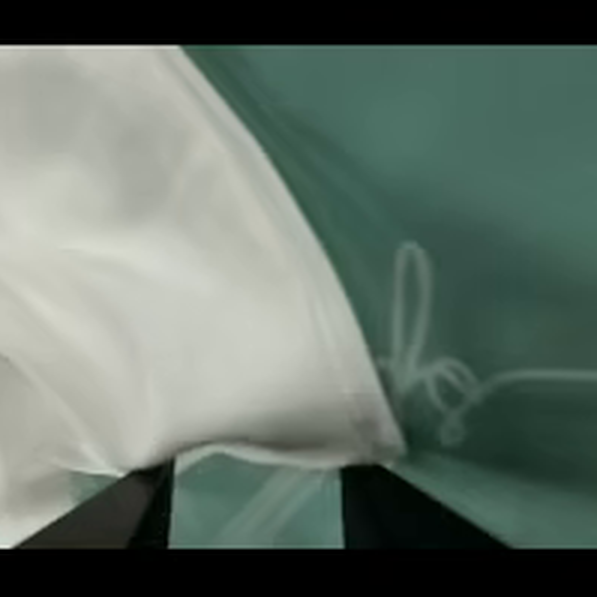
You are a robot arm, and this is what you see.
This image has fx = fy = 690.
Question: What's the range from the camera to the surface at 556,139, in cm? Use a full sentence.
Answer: In this image, the depth of the surface at 556,139 is roughly 12 cm.

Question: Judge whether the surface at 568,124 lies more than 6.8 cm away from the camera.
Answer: yes

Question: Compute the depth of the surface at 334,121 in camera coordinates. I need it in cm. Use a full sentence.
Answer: Looking through the camera, the surface at 334,121 is about 14 cm away.

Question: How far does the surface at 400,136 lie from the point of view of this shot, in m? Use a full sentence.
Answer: Measured from the camera, the surface at 400,136 is 0.13 m away.

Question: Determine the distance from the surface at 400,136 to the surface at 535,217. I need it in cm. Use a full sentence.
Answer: Measured in 3D, the distance from the surface at 400,136 to the surface at 535,217 is 3 cm.

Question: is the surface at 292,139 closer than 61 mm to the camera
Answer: no

